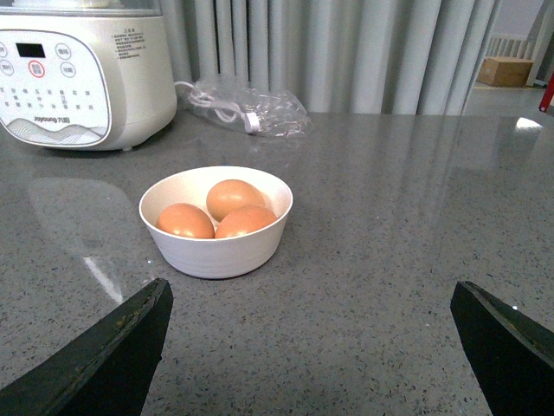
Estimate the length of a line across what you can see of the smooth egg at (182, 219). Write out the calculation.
Real span: about 4.2 cm
Edges: (160, 214), (213, 227)
Apparent span = sqrt((213 - 160)^2 + (227 - 214)^2) = 55 px
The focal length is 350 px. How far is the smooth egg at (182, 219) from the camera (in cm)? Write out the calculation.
Distance from the camera = focal length * real span / apparent span = 350 * 4.2 / 55 = 26.7 cm
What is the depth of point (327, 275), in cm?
26.6
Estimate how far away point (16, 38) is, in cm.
37.2
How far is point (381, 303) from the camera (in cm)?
24.2
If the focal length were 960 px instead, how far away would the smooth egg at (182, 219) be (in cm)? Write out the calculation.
Distance from the camera = focal length * real span / apparent span = 960 * 4.2 / 55 = 73.3 cm
